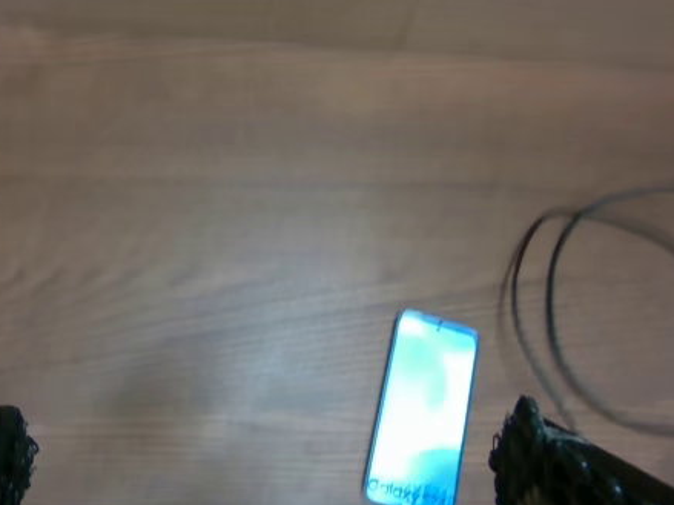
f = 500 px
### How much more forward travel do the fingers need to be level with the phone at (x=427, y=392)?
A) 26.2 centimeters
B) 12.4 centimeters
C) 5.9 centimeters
A

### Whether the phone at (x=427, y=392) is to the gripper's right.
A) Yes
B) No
A

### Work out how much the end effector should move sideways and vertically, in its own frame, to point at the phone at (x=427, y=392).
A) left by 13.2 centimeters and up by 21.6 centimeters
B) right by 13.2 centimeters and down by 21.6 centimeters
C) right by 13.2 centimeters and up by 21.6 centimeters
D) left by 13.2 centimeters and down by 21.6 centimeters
B

